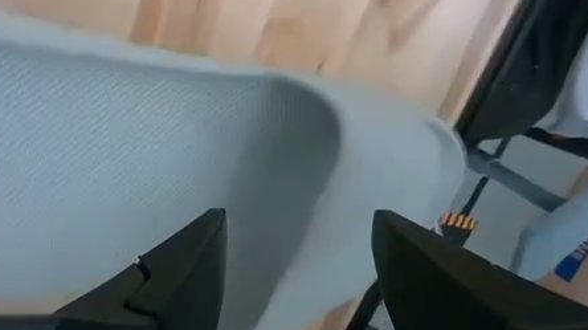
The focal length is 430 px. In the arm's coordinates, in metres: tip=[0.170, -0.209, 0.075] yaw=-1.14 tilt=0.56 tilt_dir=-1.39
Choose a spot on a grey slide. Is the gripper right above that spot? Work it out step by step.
Grey slide: at (33, 149)
Spot straight below the gripper: (204, 141)
Gap right in the image ≈ -0.054 m
Gap up in the image ≈ 0.010 m
Image right, in the arm's axes = (cos(yaw), sin(yaw)) = (cos(-1.14), sin(-1.14)) = (0.418, -0.909)
Image up, in the arm's axes = (-sin(yaw), cos(yaw)) = (0.909, 0.418)
Move = gap right * image right + gap up * image up = -0.054 * (0.418, -0.909) + 0.010 * (0.909, 0.418) = (-0.013, 0.053) m
Goal = tip + move = (0.170, -0.209) + (-0.013, 0.053) = (0.157, -0.156) m
Length of the move = sqrt((-0.013)^2 + 0.053^2) = 0.055 m
Lined up (within 0.02 m)? 0.055 >= 0.02, so no
